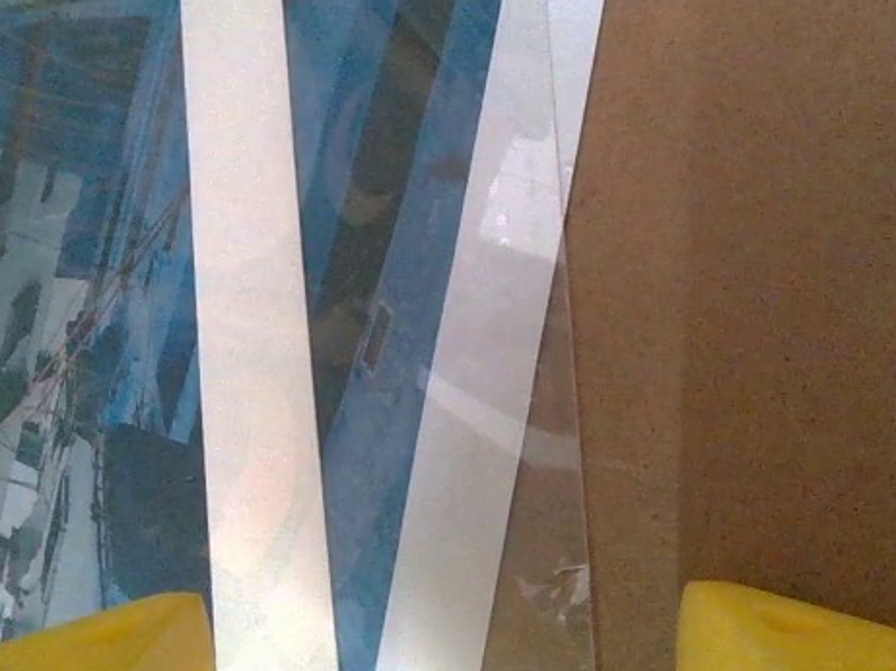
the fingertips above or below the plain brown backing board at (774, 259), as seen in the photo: below
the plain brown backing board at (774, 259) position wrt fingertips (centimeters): right by 4.1, up by 4.0 and forward by 2.0
